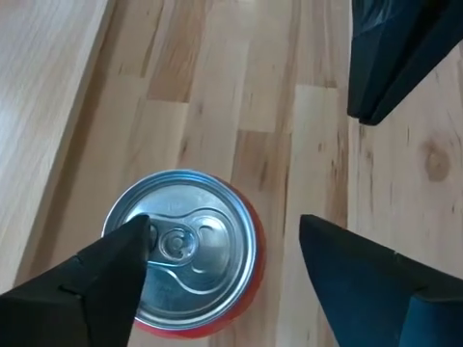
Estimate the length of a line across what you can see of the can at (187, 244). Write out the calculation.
True span ≈ 5.8 cm
Endpoints: (161, 172), (219, 328)
Apparent span = √((219 - 161)² + (328 - 172)²) = 166 px
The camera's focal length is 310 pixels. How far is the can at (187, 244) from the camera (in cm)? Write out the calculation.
Distance = focal length × true span / apparent span = 310 × 5.8 / 166 = 10.8 cm
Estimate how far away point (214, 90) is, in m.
0.270
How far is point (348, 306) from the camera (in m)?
0.078
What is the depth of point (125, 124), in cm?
26.4
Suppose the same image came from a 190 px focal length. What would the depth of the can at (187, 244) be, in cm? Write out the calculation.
Distance = focal length × true span / apparent span = 190 × 5.8 / 166 = 6.6 cm
